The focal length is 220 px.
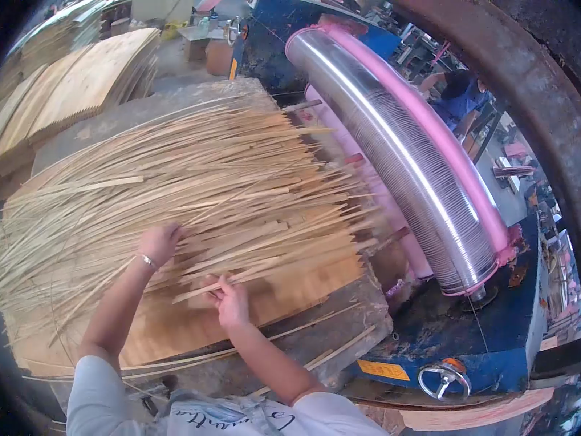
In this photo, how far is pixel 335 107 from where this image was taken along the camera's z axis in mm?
755

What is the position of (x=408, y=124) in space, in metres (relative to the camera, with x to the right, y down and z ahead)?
(0.368, -0.300, 0.591)

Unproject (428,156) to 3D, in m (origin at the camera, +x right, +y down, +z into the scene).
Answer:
(0.410, -0.186, 0.562)

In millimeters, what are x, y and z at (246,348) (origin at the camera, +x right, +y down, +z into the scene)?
(-85, 241, 360)

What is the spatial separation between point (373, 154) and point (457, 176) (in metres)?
0.28

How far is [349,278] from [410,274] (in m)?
0.71

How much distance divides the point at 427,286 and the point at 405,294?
0.424ft

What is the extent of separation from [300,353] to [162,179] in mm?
583

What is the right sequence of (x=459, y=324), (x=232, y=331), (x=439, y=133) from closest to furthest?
(x=232, y=331), (x=459, y=324), (x=439, y=133)

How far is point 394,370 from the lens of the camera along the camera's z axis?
22.34 inches

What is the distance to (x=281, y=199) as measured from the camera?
0.59 metres

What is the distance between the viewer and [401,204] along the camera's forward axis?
633 millimetres

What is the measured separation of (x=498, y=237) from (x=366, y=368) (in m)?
0.71

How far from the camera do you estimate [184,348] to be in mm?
415

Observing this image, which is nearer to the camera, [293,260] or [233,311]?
[233,311]

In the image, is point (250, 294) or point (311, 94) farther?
point (311, 94)

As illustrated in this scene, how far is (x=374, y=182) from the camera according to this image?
948mm

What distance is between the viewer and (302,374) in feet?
1.15

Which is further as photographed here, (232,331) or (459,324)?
(459,324)

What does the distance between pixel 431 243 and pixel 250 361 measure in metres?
0.58

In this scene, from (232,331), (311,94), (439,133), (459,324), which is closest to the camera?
(232,331)

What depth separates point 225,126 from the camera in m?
0.66

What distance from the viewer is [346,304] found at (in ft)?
1.95
